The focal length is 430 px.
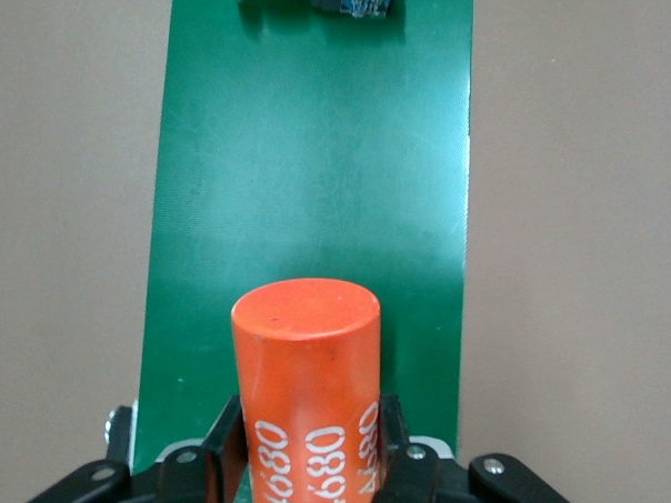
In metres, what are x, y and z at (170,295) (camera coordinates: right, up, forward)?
(-0.076, -0.020, 0.198)

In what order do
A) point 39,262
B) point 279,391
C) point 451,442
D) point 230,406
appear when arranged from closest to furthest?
point 279,391 < point 230,406 < point 451,442 < point 39,262

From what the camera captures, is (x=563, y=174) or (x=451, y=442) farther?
(x=563, y=174)

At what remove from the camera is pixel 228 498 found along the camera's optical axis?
12.7cm

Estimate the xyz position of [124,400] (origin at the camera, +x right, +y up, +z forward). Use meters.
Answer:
(-0.130, -0.092, 0.266)

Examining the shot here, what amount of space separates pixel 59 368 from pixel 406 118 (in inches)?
9.96

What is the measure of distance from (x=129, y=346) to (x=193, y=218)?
4.70 inches

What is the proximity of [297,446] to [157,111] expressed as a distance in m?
0.241

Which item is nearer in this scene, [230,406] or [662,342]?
[230,406]

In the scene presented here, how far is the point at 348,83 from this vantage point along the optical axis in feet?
0.666

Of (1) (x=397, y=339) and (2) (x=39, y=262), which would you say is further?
(2) (x=39, y=262)

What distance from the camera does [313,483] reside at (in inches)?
4.78

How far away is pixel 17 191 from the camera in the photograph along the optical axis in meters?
0.273

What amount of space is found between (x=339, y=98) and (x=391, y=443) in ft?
0.496

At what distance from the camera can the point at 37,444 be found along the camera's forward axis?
0.861 feet

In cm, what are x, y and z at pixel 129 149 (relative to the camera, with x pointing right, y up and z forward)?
(-13.2, 6.6, 27.7)

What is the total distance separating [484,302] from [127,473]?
8.88 inches

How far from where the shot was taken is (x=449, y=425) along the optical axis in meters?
0.195

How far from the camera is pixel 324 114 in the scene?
202mm

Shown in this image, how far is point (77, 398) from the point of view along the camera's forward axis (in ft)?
0.869

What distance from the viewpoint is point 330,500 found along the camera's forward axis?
124 mm

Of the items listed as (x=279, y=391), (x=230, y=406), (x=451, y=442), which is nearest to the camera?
(x=279, y=391)

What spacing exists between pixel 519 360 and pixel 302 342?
212mm
